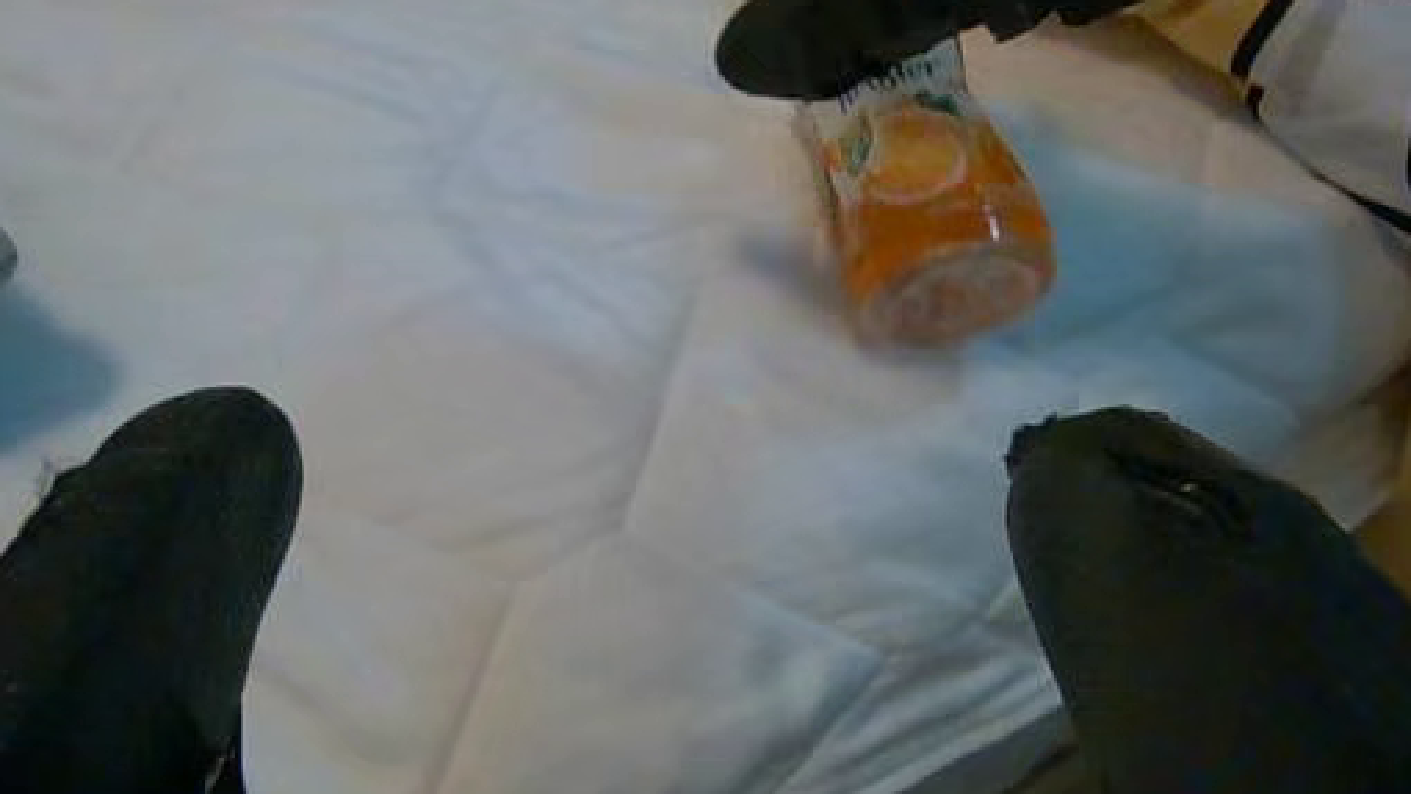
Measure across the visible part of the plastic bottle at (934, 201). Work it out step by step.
True span: about 5.2 cm
Edge pixels: (834, 247), (1018, 164)
Apparent span = sqrt((1018 - 834)^2 + (247 - 164)^2) = 202 px
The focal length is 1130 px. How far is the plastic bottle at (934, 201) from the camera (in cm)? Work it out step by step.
Depth = focal length * true span / apparent span = 1130 * 5.2 / 202 = 29.1 cm
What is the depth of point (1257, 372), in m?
0.356
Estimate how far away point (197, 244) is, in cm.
36.0
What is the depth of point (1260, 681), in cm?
6.7
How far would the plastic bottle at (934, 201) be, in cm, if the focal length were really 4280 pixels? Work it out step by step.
Depth = focal length * true span / apparent span = 4280 * 5.2 / 202 = 110.2 cm
